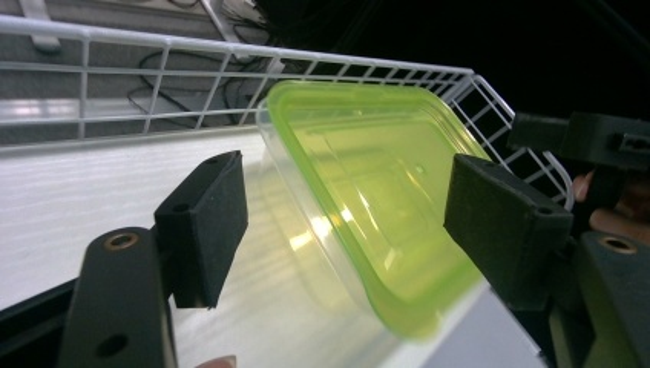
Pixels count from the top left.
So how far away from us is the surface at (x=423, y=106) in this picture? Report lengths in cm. 22.5 cm
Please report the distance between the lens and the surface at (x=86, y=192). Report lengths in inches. 5.1 in
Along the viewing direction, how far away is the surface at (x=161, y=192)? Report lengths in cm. 14.4 cm
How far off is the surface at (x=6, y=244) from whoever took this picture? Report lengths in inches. 4.3 in
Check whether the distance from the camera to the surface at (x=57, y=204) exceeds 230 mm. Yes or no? no
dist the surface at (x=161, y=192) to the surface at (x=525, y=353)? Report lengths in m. 0.590 m
